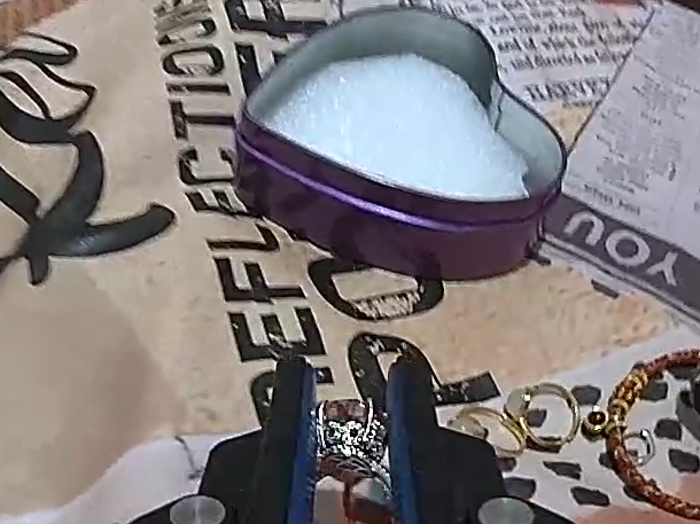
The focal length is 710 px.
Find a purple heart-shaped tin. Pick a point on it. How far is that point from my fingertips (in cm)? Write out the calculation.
Where the fingertips would meet: pixel (354, 385), depth ≈ 13.1 cm
Purple heart-shaped tin: pixel (375, 221), depth ≈ 20.3 cm
Forward = object depth - fingertip depth = 20.3 - 13.1 = 7.2 cm
Right of the fingertips ≈ 0.6 cm
Down from the fingertips ≈ -2.9 cm
Distance = √(forward² + right² + down²) = √(7.2² + 0.6² + (-2.9)²) = 7.8 cm
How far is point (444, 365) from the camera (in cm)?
19.4
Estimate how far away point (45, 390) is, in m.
0.164
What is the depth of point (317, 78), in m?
0.231
